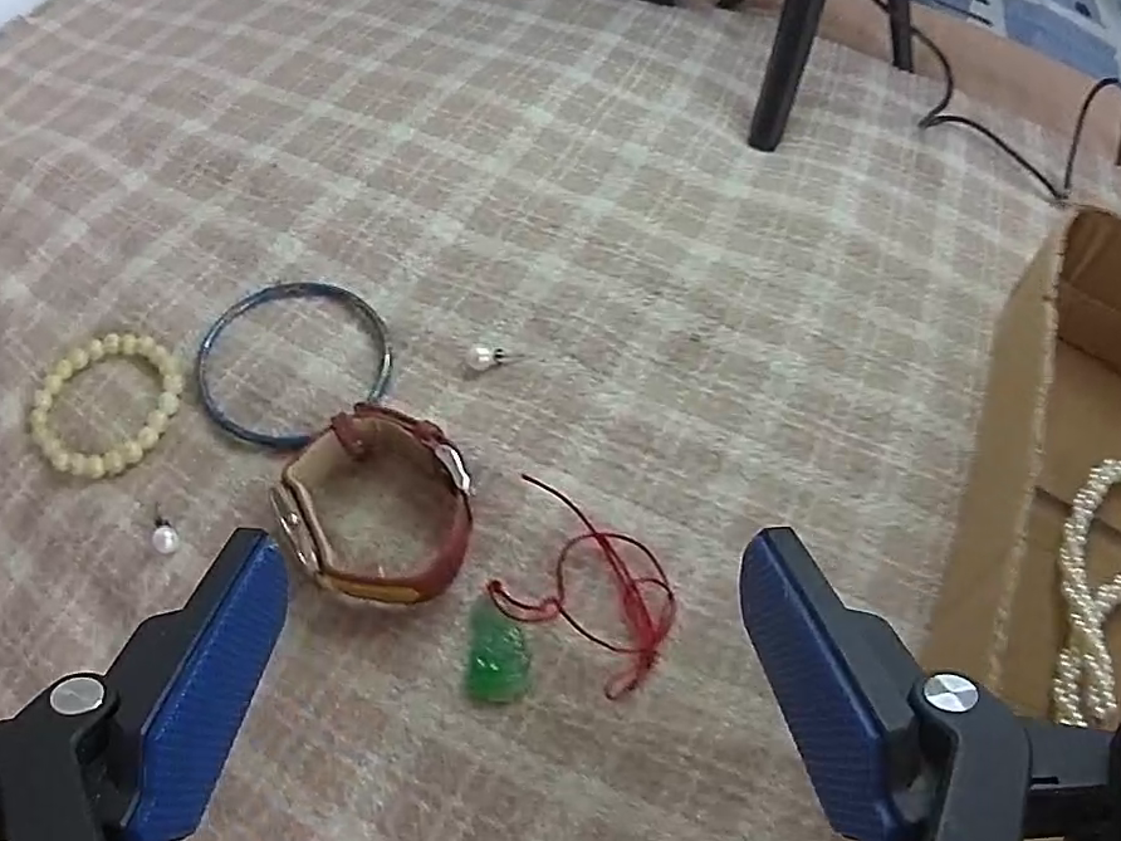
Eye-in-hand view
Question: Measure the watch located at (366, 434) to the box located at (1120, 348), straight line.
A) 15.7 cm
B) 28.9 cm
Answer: B) 28.9 cm

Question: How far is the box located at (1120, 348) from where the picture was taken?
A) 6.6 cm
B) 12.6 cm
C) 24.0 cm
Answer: C) 24.0 cm

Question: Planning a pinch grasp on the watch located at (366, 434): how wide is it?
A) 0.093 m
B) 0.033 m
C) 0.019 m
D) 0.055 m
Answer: D) 0.055 m

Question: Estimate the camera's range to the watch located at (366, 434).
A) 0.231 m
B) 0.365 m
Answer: A) 0.231 m

